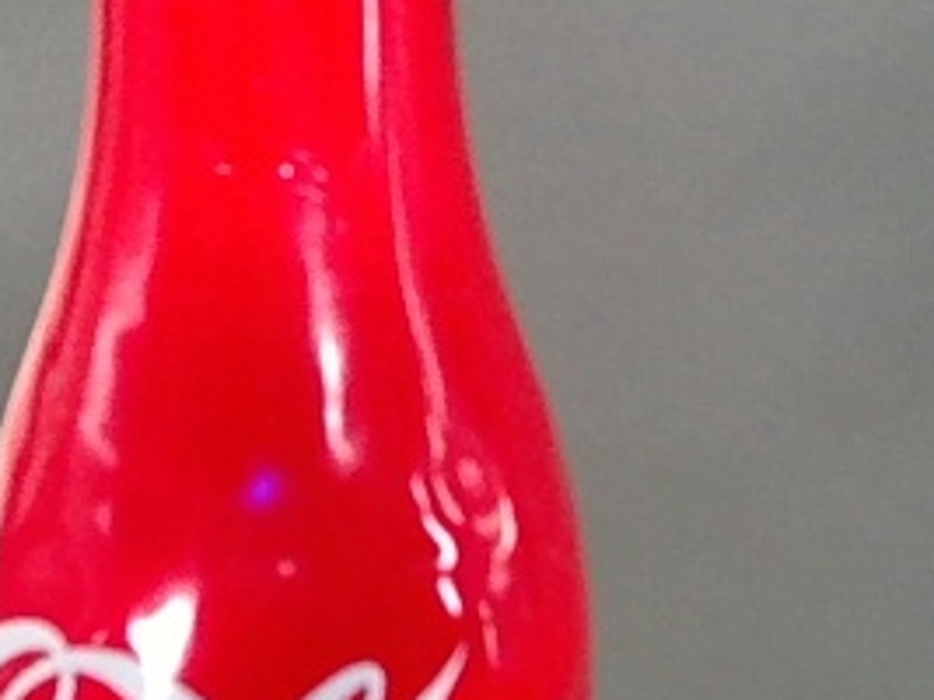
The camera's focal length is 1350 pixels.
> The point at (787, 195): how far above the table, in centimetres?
~0.0 centimetres.
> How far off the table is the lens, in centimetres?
~42.5 centimetres.
